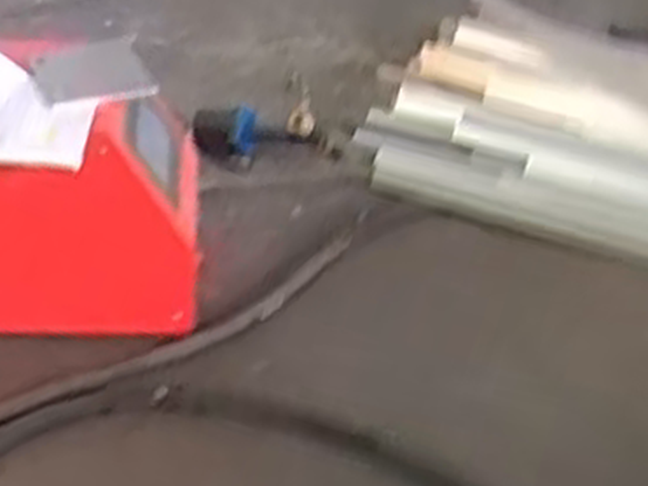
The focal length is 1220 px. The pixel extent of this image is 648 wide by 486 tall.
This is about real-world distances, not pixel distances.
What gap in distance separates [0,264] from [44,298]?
81 mm

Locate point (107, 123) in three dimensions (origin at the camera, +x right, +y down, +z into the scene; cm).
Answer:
(-29.4, -16.2, 163.6)

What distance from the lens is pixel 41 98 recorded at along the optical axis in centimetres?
156.3

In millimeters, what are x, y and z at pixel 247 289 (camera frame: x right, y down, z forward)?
(-115, 68, 1813)

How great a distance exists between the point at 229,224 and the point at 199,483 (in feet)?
1.847

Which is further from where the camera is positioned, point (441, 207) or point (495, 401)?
point (441, 207)

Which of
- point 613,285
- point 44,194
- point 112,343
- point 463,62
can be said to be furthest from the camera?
point 463,62

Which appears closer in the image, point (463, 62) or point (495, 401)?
point (495, 401)

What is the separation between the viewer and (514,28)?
2.215 m

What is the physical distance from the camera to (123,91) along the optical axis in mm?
1561

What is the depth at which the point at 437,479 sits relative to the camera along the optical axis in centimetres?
153.5

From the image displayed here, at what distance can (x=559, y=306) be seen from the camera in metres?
1.882

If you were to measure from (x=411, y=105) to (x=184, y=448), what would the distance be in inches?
33.93

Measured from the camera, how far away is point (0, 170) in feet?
4.774

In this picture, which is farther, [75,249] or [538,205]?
[538,205]

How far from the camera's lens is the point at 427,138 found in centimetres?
210.7

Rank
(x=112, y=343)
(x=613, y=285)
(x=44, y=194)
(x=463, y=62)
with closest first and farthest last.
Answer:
(x=44, y=194) → (x=112, y=343) → (x=613, y=285) → (x=463, y=62)

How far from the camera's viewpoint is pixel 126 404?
1597 millimetres

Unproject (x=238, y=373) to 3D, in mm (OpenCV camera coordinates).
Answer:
(-119, 180, 1697)

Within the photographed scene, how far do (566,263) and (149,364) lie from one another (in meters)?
0.699

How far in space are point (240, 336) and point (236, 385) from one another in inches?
3.90

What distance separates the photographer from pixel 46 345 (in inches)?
65.53

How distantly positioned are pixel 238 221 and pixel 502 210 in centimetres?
42.7
